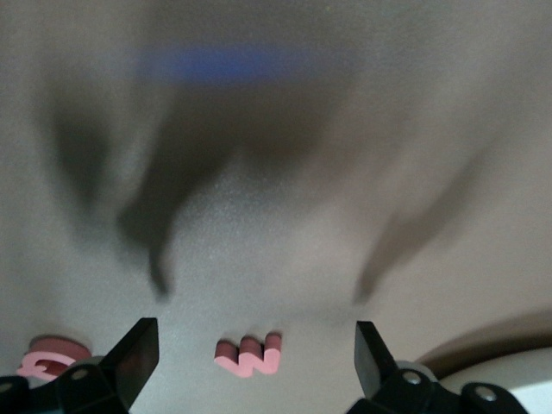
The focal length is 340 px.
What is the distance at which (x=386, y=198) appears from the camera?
123 mm

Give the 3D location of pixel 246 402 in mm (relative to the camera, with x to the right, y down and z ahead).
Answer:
(-22, 128, 221)

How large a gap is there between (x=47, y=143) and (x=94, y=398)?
7.9cm

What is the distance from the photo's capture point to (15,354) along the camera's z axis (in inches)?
7.27

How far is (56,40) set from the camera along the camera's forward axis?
0.295 feet

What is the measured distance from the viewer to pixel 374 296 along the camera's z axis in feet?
0.511

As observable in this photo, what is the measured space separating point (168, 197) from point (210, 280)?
4.6 centimetres

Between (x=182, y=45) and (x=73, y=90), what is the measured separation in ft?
0.119

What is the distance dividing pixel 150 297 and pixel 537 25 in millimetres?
171

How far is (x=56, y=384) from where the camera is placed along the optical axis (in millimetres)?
100

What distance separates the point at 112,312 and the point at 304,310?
0.307ft

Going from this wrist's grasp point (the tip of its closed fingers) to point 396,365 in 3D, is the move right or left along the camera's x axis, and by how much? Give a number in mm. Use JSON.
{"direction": "right", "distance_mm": 52}

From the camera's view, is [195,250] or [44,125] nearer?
[44,125]

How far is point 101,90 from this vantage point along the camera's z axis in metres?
0.098

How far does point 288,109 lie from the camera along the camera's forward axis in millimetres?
102

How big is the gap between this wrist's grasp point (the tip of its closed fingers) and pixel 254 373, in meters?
0.049

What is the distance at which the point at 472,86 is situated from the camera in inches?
3.87

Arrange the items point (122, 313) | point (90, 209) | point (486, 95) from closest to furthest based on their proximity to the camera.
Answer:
point (486, 95) < point (90, 209) < point (122, 313)

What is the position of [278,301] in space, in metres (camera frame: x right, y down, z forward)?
(0.000, 0.043, 0.158)

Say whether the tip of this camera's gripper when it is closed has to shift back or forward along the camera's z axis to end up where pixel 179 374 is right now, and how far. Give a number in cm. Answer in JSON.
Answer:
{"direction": "forward", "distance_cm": 3.5}

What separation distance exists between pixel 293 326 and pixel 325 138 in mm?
103

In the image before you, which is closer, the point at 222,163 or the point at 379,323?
the point at 222,163

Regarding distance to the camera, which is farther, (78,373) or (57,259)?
(57,259)

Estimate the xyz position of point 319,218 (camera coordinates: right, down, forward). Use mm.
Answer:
(16, 3, 128)

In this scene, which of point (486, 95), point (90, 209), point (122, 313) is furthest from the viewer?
point (122, 313)

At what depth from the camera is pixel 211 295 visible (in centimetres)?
15.5

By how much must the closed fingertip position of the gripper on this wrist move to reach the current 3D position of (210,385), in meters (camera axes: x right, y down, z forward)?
(-0.032, 0.048, 0.044)
